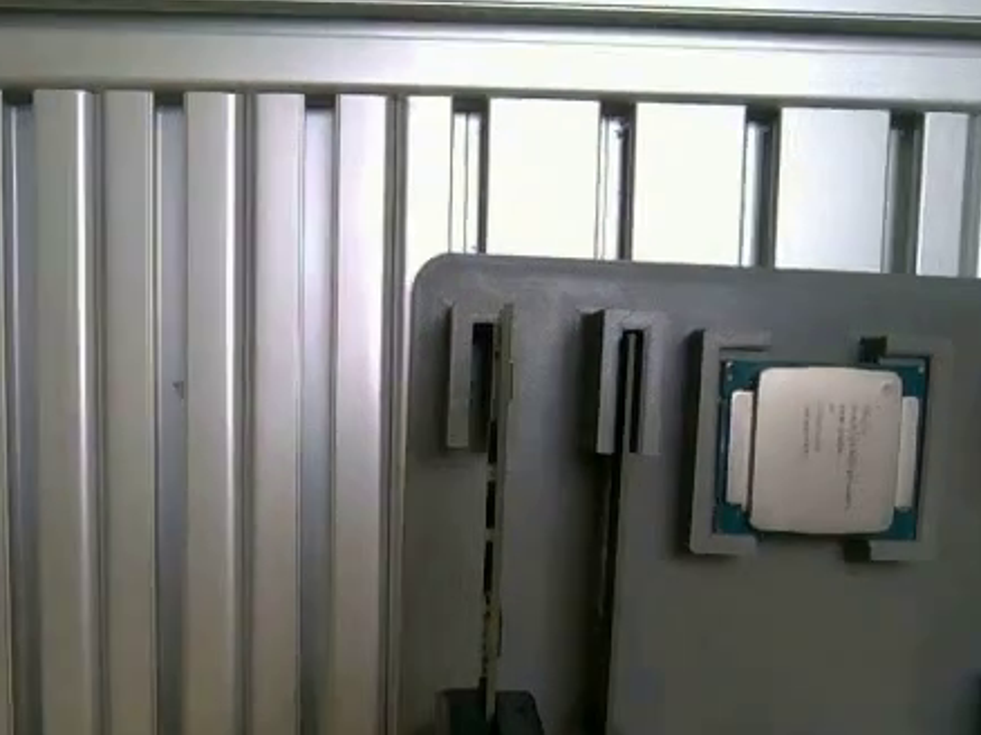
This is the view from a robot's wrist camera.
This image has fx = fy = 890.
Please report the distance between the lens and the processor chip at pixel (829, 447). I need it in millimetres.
roughly 222 millimetres
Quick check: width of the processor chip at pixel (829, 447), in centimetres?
roughly 4.0 centimetres
